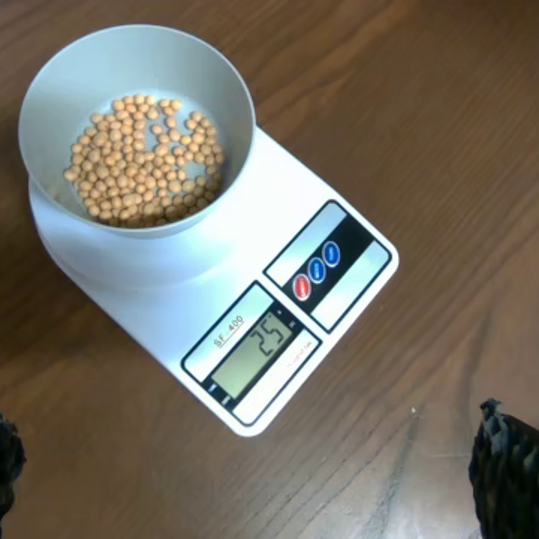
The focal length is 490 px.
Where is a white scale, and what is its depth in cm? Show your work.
Location: (238, 294)
Edge pixels: (124, 330), (288, 154)
Size in pixels = sqrt((288 - 124)^2 + (330 - 154)^2) = 241 px
Physical size ≈ 15.1 cm
Distance = focal length * physical size / size in pixels = 490 * 15.1 / 241 = 30.7 cm
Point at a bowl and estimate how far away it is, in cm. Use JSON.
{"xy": [139, 59], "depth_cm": 27.1}
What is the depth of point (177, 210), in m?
0.278
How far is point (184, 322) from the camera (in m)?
0.284
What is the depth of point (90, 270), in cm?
26.3
